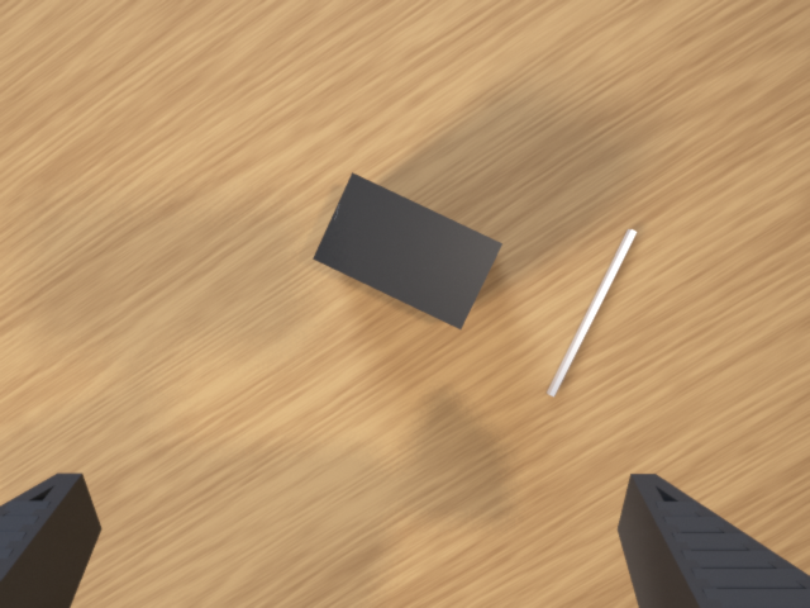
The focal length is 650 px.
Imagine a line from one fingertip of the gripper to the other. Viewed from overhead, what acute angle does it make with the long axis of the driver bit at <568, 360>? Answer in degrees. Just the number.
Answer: 65
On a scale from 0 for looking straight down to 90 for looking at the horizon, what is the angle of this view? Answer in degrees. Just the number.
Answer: 6
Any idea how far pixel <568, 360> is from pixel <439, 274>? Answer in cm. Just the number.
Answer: 8
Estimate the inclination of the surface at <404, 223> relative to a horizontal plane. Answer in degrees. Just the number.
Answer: 0
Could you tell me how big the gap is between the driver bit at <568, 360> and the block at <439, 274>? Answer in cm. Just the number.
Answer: 5
